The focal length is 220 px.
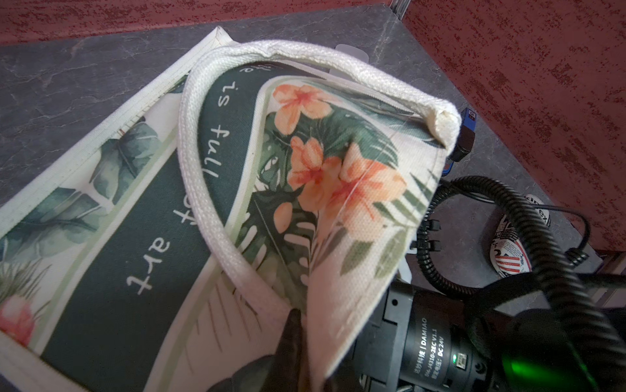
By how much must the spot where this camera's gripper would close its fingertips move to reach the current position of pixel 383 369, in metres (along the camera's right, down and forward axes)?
(0.039, 0.038, 0.022)

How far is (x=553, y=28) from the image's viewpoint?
40.6cm

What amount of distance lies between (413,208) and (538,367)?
9.9 cm

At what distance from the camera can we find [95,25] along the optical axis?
384 millimetres

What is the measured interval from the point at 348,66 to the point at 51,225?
0.213 metres

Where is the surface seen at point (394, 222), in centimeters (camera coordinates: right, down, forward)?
(3.1, 1.0, 8.2)

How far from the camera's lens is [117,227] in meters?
0.137

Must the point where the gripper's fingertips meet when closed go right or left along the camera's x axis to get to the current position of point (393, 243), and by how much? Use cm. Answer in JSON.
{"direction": "right", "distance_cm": 2.9}

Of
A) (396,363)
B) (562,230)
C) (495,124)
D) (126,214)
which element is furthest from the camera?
(495,124)

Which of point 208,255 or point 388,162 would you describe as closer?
point 388,162

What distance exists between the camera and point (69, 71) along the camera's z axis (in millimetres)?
339

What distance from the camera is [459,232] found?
1.183 ft

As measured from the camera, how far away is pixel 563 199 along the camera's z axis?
1.536 ft

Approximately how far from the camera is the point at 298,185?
0.119m

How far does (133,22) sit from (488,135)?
2.411ft

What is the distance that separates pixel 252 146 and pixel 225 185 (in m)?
0.028

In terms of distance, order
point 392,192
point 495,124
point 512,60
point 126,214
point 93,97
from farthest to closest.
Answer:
point 495,124
point 512,60
point 93,97
point 126,214
point 392,192

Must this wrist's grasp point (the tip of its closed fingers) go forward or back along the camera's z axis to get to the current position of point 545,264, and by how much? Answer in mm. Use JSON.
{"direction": "back", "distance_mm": 20}

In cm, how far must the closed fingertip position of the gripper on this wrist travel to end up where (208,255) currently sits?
6.6

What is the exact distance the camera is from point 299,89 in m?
0.135

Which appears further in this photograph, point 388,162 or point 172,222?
point 172,222

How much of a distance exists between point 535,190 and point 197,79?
0.598 metres

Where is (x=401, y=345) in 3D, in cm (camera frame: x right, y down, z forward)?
(5.0, 7.7, 11.9)

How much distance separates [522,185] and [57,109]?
792 millimetres

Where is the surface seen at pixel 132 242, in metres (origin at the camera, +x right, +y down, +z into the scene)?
(-0.107, 0.027, 0.131)

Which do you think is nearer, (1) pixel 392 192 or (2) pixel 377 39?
(1) pixel 392 192

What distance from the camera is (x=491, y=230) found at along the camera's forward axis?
37.4cm
